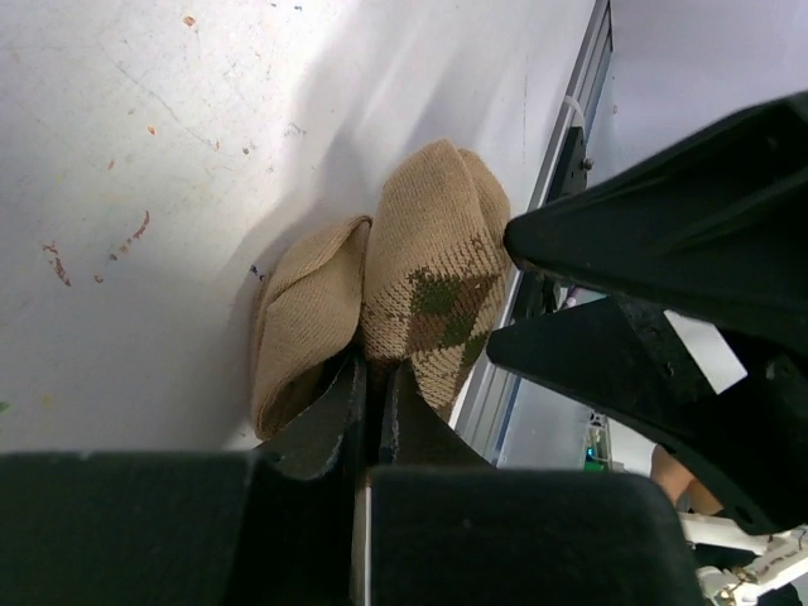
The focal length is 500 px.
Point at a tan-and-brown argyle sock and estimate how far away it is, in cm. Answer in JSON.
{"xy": [436, 265], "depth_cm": 13.0}
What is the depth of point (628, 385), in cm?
19.0
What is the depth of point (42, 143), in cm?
9.0
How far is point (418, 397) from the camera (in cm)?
10.7
